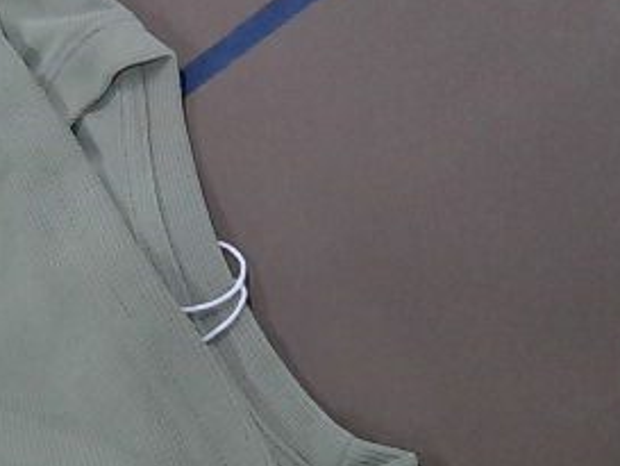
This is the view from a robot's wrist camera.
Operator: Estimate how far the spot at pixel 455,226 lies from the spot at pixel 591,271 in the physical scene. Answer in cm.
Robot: 4.1 centimeters
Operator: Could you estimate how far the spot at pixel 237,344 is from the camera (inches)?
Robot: 12.8 inches
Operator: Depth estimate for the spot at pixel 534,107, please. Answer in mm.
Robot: 307 millimeters
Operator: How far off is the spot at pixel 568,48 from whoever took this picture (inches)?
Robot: 12.1 inches
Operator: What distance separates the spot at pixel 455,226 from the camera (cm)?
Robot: 30.7 centimeters
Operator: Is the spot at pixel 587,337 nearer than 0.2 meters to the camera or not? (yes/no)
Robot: No
